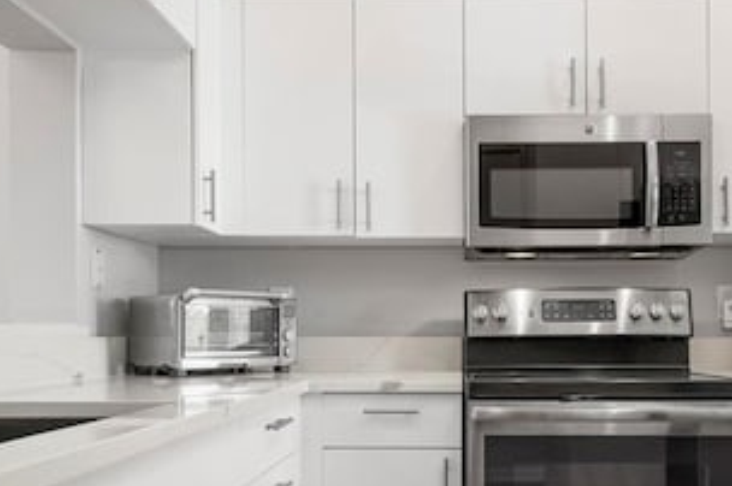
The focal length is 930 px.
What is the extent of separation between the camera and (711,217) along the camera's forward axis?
2632mm

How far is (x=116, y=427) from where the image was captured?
126cm

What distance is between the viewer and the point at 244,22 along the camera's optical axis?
287 centimetres

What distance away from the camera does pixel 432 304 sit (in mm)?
3080

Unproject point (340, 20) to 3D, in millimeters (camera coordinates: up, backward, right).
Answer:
(652, -2853, -66)

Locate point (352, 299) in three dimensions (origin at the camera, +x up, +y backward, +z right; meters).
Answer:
(-0.19, -3.11, -0.04)

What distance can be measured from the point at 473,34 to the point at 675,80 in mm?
615

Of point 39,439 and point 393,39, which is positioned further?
point 393,39

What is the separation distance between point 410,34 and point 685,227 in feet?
3.23

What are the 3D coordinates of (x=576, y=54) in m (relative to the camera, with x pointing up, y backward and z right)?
(0.56, -2.78, 0.63)

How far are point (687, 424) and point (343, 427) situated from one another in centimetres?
90

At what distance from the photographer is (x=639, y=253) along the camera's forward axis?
9.31ft

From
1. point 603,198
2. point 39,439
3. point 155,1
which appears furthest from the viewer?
point 603,198

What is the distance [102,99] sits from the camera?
2629 mm

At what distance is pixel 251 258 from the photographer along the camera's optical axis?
10.4ft

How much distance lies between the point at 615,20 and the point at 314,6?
891 millimetres

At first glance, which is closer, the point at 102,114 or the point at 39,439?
the point at 39,439

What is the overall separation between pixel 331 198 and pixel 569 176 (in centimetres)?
70

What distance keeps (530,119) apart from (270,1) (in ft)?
2.78

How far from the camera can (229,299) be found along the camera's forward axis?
2.64m

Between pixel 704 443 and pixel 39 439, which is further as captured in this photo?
pixel 704 443

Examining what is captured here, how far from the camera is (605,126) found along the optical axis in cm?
265

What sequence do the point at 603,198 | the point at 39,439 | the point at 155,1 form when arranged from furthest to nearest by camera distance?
the point at 603,198 → the point at 155,1 → the point at 39,439
